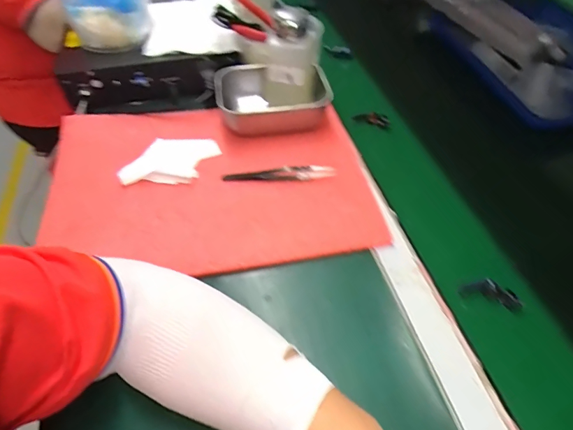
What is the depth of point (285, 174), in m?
0.441
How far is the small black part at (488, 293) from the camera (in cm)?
36.3
